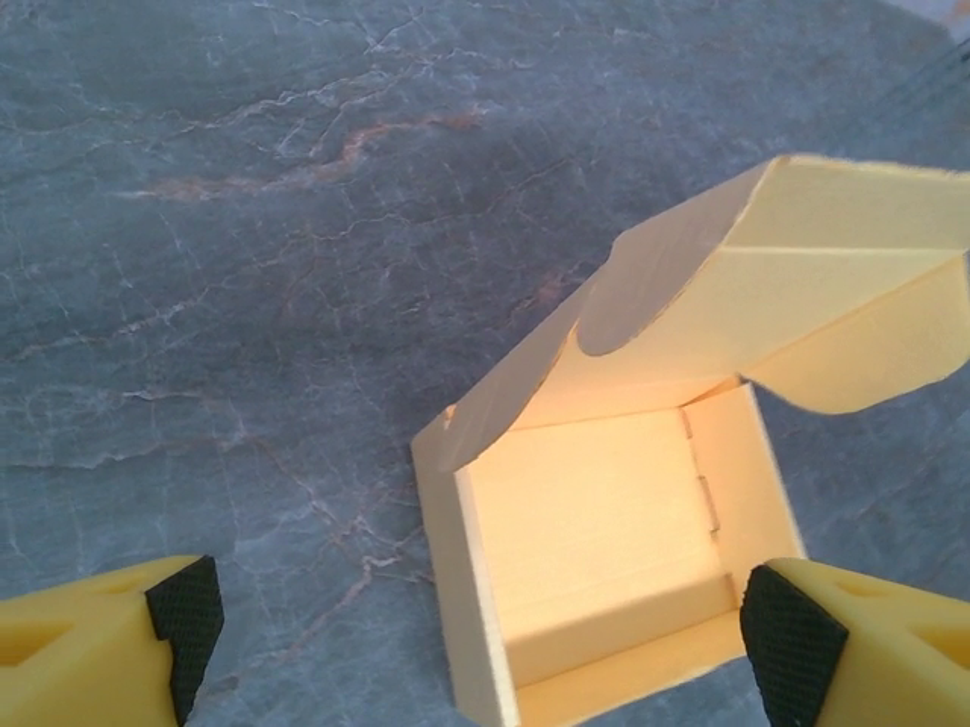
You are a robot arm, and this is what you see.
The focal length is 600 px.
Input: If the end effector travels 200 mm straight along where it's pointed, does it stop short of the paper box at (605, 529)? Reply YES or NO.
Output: NO
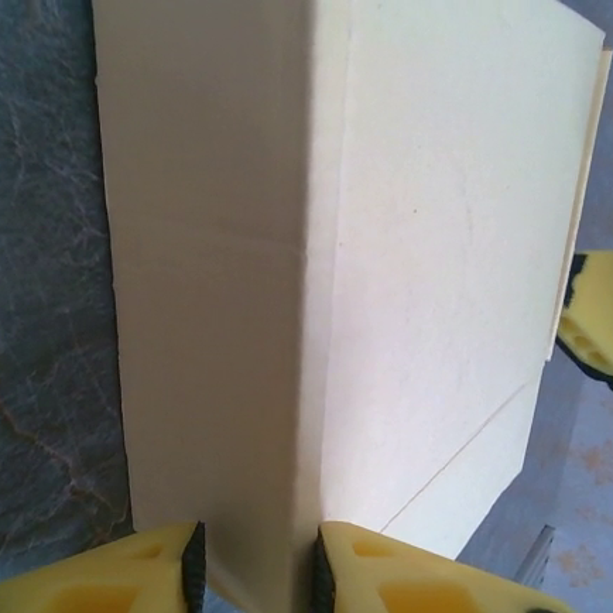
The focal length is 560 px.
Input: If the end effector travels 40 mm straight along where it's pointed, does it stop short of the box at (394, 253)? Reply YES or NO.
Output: NO
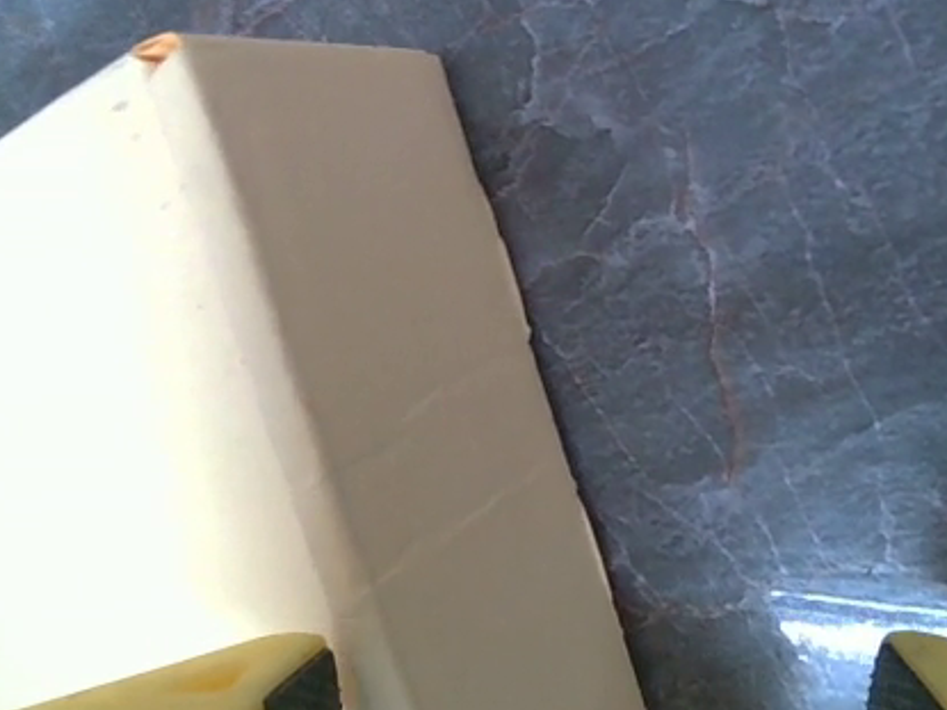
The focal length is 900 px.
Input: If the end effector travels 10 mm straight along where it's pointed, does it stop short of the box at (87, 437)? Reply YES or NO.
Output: YES
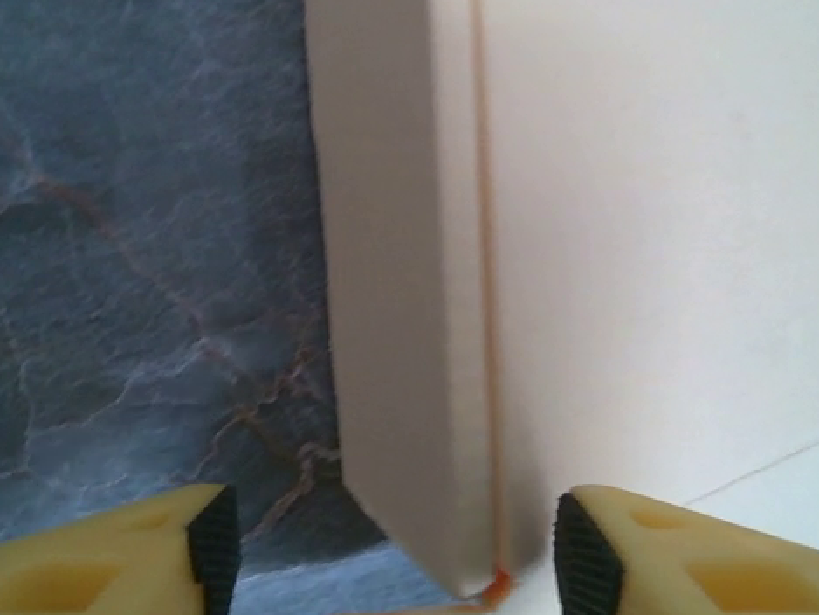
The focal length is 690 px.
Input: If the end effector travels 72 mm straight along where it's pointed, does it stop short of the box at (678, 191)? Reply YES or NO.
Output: NO
